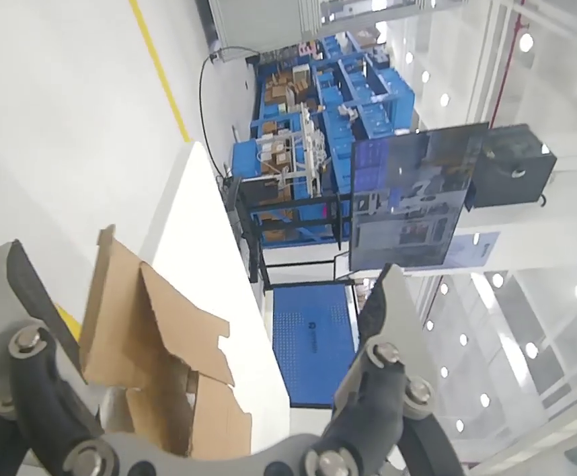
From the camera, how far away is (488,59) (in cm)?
553.1

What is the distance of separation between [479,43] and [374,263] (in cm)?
451.4

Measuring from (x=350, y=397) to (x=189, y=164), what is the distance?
0.937 feet

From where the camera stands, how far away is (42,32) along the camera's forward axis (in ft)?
2.733

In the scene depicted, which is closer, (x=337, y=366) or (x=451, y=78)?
(x=337, y=366)

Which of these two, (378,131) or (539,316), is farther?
(539,316)

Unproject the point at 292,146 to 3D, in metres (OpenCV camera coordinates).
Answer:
(0.039, -0.947, 3.448)

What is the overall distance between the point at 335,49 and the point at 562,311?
200.41 inches

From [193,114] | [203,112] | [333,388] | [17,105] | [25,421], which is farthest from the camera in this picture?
[333,388]

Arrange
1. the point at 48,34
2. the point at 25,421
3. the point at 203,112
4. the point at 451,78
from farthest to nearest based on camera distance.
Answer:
the point at 451,78 → the point at 203,112 → the point at 48,34 → the point at 25,421

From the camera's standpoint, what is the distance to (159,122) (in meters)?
1.626

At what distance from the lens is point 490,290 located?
5.922 m

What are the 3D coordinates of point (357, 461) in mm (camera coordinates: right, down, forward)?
(14, 45, 66)

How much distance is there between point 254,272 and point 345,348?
4.807 ft

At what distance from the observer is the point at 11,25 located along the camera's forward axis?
2.352 ft

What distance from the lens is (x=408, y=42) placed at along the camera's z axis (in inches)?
243.25

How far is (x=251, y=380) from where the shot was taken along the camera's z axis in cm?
50.1

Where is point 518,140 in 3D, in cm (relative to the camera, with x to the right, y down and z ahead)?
(238.3, -102.2, 385.4)

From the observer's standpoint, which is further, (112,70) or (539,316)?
(539,316)

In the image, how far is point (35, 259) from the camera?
2.422 feet

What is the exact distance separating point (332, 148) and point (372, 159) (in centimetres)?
127.3

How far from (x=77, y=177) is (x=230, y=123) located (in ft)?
8.510

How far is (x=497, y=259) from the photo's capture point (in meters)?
4.152
